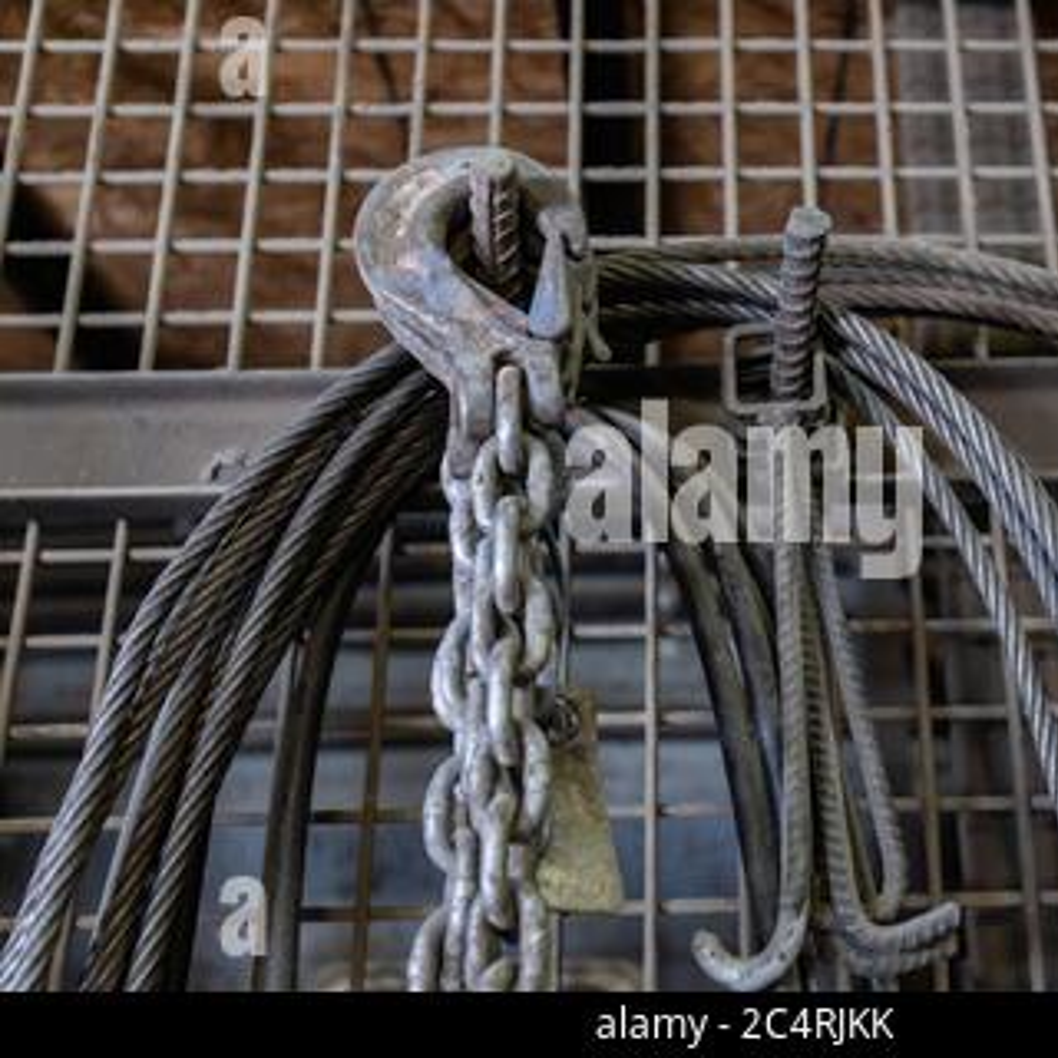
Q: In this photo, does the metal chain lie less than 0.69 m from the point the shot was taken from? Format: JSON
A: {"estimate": false}
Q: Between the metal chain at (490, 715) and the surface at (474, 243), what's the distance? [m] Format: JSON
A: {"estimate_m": 0.33}
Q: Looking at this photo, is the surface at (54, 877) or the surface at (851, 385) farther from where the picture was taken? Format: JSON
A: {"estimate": "surface at (851, 385)"}
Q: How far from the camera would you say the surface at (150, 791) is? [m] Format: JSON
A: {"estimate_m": 1.22}
